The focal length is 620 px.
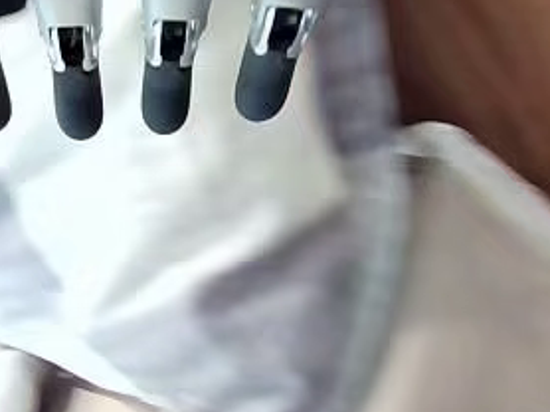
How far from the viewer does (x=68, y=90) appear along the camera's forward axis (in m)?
0.179

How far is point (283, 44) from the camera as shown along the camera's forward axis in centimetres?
16.1

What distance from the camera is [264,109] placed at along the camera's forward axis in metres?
0.189

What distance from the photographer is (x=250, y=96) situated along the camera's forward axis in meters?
0.181

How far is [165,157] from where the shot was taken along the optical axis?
0.361 meters
